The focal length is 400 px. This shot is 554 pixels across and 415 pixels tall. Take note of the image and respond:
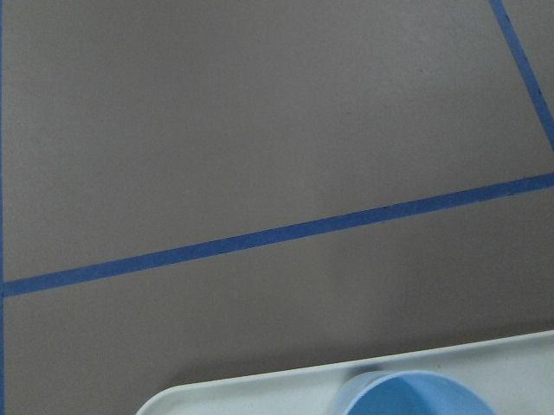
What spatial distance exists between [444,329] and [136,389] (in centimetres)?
19.7

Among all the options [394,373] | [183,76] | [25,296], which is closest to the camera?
[394,373]

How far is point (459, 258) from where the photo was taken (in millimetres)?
269

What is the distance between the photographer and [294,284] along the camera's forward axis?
26.5 cm

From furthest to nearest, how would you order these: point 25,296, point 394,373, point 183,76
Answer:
1. point 183,76
2. point 25,296
3. point 394,373

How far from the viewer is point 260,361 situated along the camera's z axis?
252 millimetres

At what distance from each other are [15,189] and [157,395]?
176mm

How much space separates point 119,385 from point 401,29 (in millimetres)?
326

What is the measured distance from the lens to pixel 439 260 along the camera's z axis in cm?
26.9

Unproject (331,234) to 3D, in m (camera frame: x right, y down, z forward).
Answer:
(0.037, 0.017, 0.274)

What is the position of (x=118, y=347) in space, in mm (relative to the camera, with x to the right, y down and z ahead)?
(-101, 87, 255)

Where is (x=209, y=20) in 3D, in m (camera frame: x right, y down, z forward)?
(-0.055, -0.152, 0.323)

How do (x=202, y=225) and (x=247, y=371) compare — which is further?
(x=202, y=225)

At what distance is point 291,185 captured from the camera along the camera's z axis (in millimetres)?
284

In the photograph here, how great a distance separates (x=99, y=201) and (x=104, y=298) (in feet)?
0.221

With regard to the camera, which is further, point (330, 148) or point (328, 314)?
point (330, 148)

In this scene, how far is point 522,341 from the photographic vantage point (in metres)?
0.249

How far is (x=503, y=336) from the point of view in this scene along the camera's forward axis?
0.836 feet

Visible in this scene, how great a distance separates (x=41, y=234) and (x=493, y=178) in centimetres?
31.7

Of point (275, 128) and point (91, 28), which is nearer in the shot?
point (275, 128)

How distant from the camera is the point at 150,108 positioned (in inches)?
11.87

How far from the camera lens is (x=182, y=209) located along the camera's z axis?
28.0 centimetres

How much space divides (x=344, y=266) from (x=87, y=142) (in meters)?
0.205
